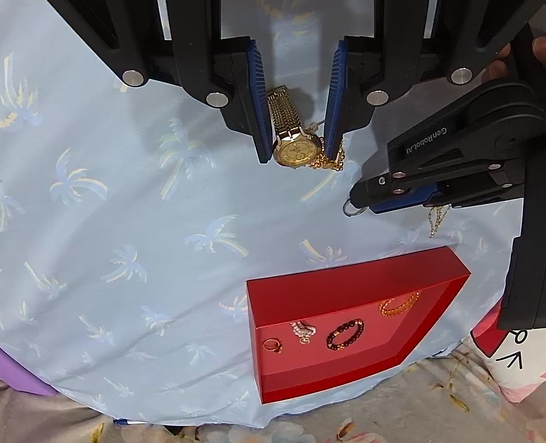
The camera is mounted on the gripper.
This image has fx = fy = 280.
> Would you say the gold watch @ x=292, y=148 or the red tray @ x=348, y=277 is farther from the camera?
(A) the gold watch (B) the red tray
B
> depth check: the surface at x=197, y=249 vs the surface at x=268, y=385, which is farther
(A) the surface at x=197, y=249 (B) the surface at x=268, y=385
B
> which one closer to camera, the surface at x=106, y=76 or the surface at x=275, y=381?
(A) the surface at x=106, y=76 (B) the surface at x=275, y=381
A
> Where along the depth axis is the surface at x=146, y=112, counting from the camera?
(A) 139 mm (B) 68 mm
A
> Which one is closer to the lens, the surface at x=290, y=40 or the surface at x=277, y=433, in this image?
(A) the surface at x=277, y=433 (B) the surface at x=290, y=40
B
